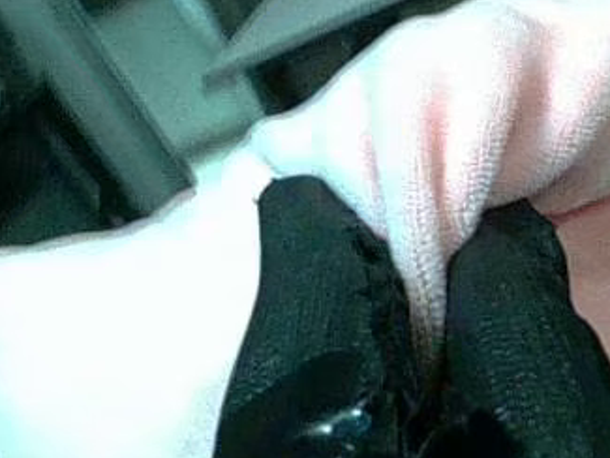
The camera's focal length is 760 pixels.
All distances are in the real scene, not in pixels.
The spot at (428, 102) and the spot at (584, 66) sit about 21 mm from each other.
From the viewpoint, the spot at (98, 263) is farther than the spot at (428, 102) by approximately 59 mm.
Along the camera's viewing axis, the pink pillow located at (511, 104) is 80 mm out.
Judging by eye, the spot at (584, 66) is 87 mm from the camera.
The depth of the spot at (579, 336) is 67 mm.
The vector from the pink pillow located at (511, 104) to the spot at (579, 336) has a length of 26 mm.
